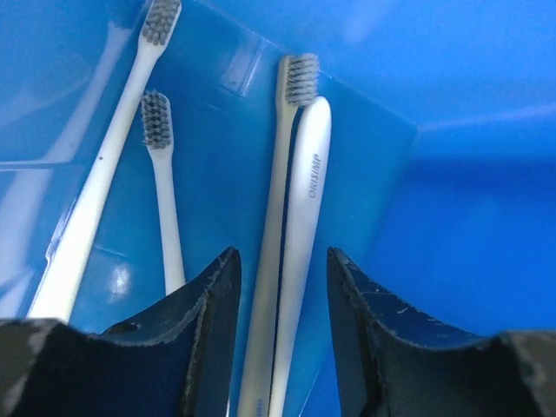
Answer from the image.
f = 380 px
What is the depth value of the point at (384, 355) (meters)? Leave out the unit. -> 0.062
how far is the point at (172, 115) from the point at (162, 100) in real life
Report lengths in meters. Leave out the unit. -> 0.007
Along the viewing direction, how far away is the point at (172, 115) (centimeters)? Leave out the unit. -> 15.7
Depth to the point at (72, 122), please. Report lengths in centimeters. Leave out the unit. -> 14.7
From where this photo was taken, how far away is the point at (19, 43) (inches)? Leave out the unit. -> 5.5
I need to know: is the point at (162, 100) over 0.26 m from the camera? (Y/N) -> N.
